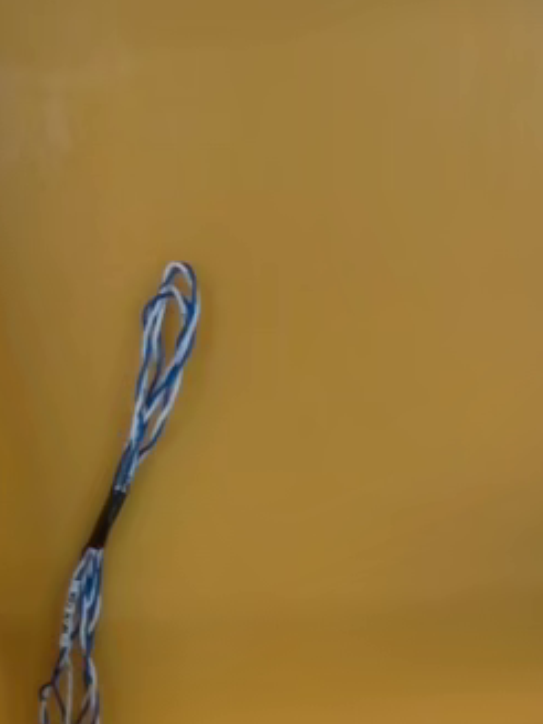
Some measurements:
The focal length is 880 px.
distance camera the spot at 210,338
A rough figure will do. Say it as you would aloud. Twenty-two centimetres
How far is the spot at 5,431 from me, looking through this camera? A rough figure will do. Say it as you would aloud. Twenty-two centimetres
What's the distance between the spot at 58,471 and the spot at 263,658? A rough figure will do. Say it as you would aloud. Eight centimetres
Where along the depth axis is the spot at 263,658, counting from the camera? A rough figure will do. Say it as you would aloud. Twenty-four centimetres
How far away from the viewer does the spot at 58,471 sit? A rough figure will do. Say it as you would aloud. Twenty-three centimetres
